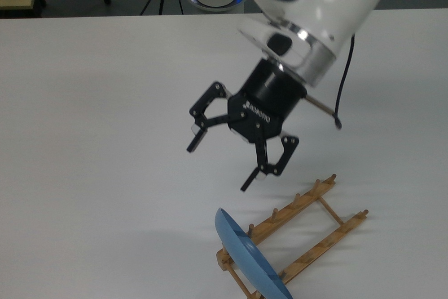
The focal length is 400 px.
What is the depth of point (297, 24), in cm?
48.7
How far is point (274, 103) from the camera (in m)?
0.502
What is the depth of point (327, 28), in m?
0.485
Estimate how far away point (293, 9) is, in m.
0.502
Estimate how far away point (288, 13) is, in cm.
50.5
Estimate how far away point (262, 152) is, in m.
0.527
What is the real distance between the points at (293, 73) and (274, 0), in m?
0.105
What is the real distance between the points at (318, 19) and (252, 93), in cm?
11.9
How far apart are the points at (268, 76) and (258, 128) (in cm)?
6.7
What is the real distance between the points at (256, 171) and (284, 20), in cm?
19.6
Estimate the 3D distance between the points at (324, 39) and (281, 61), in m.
0.059
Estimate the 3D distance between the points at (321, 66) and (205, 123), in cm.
16.8
